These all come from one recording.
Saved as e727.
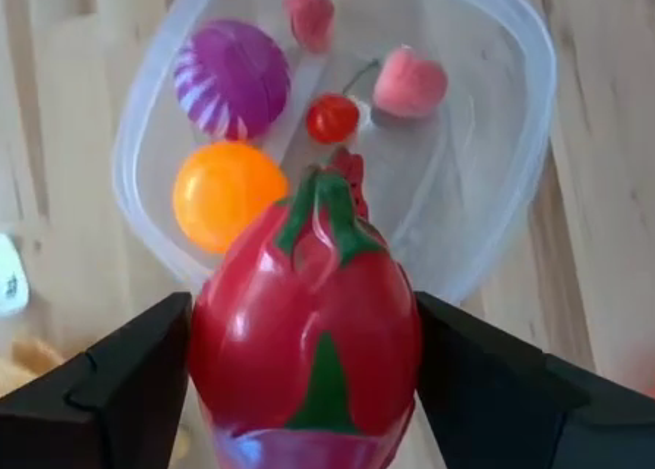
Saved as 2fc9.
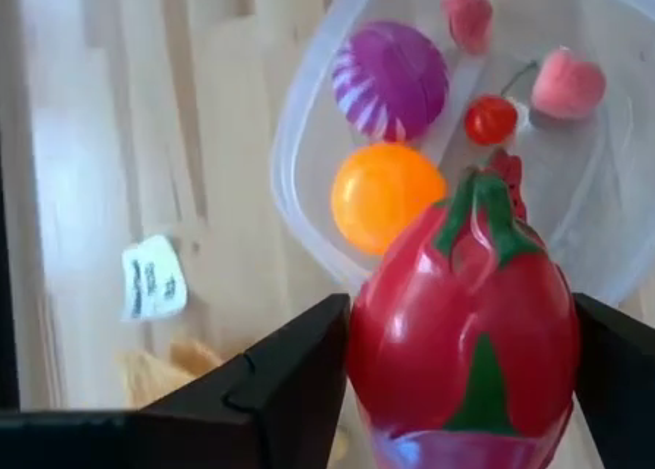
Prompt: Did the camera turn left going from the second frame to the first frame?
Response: no

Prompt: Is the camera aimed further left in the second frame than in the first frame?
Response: yes

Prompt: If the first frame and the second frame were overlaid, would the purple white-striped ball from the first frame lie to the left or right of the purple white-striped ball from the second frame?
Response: left

